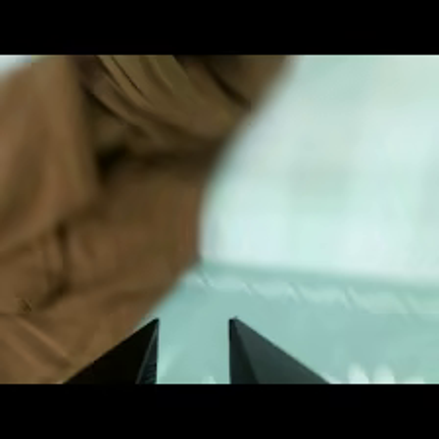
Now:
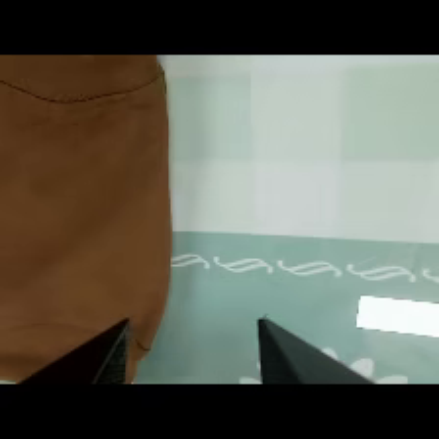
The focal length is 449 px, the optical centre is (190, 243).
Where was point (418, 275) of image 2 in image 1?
out of view
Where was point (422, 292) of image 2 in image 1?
out of view
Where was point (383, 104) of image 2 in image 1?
out of view
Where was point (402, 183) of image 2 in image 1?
out of view
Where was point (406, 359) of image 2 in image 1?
out of view
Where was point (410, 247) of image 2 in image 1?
out of view
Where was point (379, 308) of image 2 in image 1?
out of view
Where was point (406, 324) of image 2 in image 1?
out of view
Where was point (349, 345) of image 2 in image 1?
out of view
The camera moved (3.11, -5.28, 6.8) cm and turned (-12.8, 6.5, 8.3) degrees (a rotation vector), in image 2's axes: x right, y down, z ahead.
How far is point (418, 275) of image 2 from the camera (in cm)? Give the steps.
In image 1: out of view, so can't triangulate
Depth ≈ 24.4 cm
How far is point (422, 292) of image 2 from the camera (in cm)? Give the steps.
In image 1: out of view, so can't triangulate
Depth ≈ 24.9 cm
